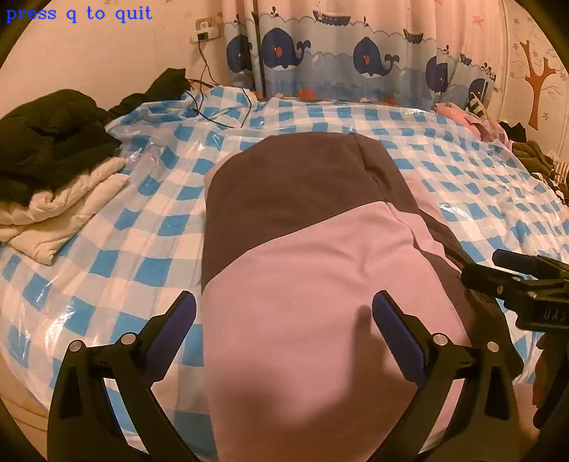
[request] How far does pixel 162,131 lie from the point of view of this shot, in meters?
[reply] approx. 0.507m
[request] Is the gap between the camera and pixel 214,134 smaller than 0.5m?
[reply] no
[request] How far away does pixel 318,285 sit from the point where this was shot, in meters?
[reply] approx. 0.133m
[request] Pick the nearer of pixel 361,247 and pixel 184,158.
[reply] pixel 361,247
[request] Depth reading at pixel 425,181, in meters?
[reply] approx. 0.474m
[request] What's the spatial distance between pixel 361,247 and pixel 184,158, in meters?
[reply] approx. 0.563m
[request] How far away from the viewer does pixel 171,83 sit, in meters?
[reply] approx. 0.547m
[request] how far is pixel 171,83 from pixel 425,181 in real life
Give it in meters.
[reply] approx. 0.841m
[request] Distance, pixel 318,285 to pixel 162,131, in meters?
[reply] approx. 0.612m
